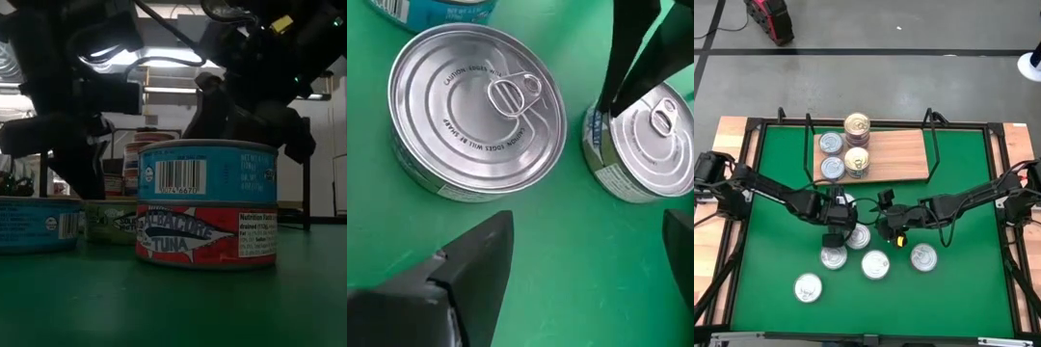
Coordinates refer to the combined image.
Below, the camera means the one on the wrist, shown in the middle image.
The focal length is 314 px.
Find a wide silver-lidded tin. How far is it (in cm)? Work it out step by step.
Location: (478, 110)
Edge pixels: (392, 123), (561, 98)
Span in the image = √((561 - 392)² + (123 - 98)²) = 171 px
Physical span ≈ 8.5 cm
Distance = focal length × physical span / span in the image = 314 × 8.5 / 171 = 15.6 cm
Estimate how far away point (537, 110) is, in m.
0.163
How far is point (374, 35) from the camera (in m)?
0.162
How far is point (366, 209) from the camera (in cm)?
14.1
